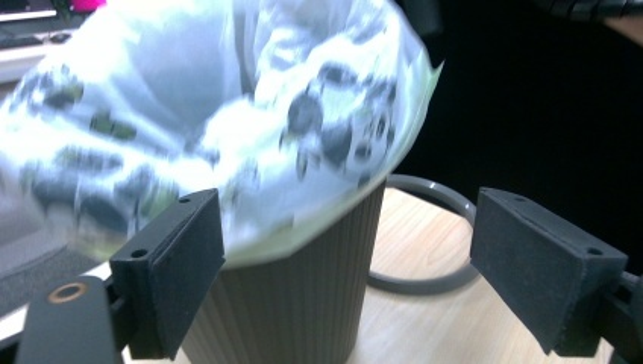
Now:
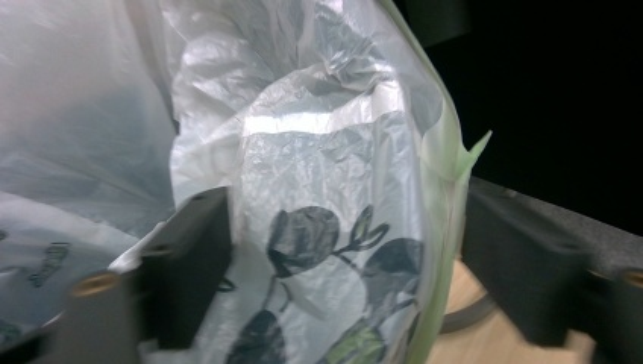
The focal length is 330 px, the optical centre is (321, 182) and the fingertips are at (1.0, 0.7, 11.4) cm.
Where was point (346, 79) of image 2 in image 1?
[370, 31]
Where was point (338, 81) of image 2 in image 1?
[366, 34]
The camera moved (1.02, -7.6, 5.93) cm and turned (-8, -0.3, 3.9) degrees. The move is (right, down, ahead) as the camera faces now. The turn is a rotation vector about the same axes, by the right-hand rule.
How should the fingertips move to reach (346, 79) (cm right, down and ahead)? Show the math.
Same point in image 1: (370, 31)
Lens distortion: small
With the camera's turn undone = (370, 31) rotated by (8, 0.3, -3.9) degrees = (363, -32)
Shift in y = -32 − 79 = -111 px
Pixels from centre = -32 − 182 = -214 px
Depth = (focal length × move down − pixels from centre × move ahead) ÷ shift = (330 × (-7.6) − (-214) × 5.93) ÷ (-111) = (-2508 − (-1269.02)) ÷ (-111) = -1238.98 ÷ (-111) = 11.2 cm
Right of the camera = (x − centre x) × depth ÷ focal length = (346 − 321) × 11.2 ÷ 330 = 0.8 cm
Down from the camera = (y − centre y) × depth ÷ focal length = (79 − 182) × 11.2 ÷ 330 = -3.5 cm
Offset = (right, down, depth) − fingertips = (0.8, -3.5, 11.2) − (1.0, 0.7, 11.4) = (-0.2, -4.2, -0.2) cm
If I closed now, would that point be between the fingertips? no
